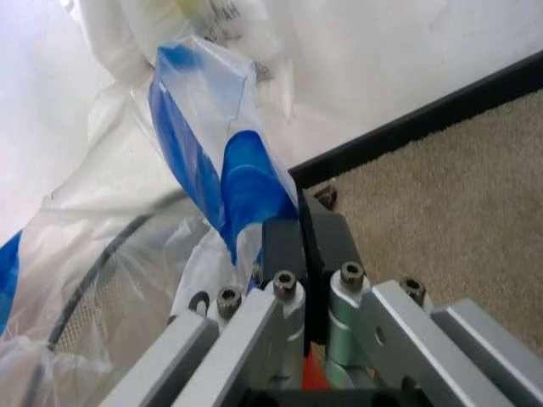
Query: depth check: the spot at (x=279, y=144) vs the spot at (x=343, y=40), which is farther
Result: Between the spot at (x=279, y=144) and the spot at (x=343, y=40), the greater distance from the camera belongs to the spot at (x=279, y=144).
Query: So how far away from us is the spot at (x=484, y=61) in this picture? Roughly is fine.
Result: The camera depth at the spot at (x=484, y=61) is 43 centimetres.
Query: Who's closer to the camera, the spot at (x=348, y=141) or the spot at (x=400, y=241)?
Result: In the comparison between the spot at (x=348, y=141) and the spot at (x=400, y=241), the closer to the camera is the spot at (x=400, y=241).
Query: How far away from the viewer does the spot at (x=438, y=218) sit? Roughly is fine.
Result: In this image, the depth of the spot at (x=438, y=218) is roughly 42 centimetres.
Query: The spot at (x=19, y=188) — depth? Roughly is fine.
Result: The spot at (x=19, y=188) sits 60 centimetres from the camera.
